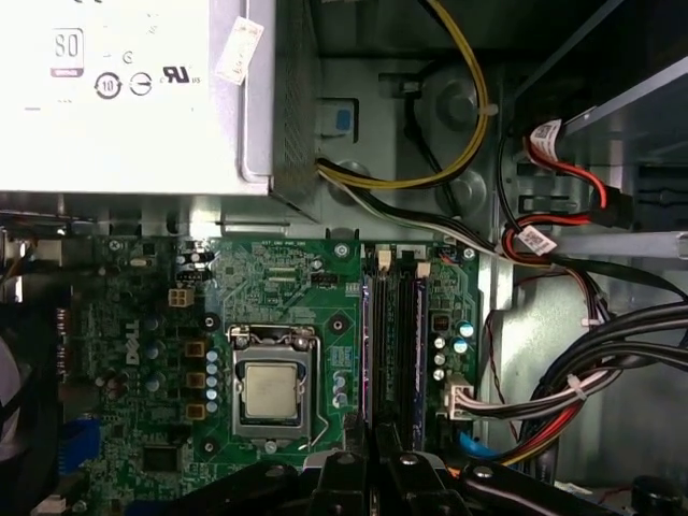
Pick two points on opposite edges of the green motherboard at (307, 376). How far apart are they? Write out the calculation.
Actual span: about 23.9 cm
Endpoints: (70, 376), (476, 376)
Apparent span = 476 - 70 = 406 px
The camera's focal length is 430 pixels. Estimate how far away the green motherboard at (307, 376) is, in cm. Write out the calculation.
Depth = focal length * actual span / apparent span = 430 * 23.9 / 406 = 25.3 cm
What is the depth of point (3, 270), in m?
0.200
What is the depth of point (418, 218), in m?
0.243
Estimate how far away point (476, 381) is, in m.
0.251
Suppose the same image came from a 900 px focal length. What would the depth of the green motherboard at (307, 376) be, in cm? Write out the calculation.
Depth = focal length * actual span / apparent span = 900 * 23.9 / 406 = 53.0 cm
